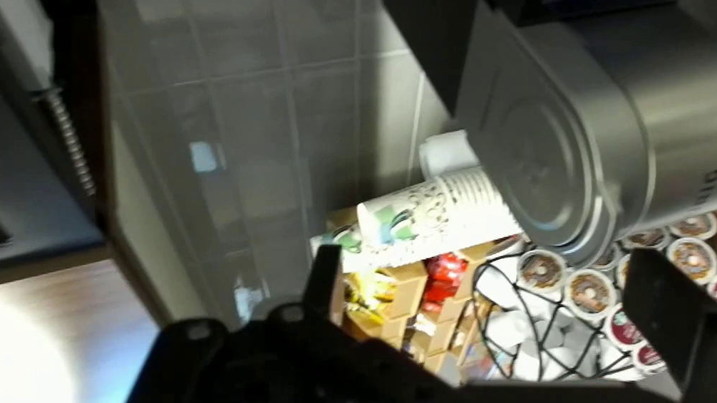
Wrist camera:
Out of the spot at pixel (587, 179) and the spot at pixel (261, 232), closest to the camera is the spot at pixel (587, 179).
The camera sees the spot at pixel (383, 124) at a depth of 87.0 centimetres.
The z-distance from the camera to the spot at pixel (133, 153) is 75.7 centimetres.
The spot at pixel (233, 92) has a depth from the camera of 73.2 centimetres.
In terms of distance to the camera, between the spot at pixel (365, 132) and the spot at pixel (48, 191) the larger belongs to the spot at pixel (365, 132).
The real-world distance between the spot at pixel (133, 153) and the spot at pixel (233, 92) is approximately 16.9 centimetres.
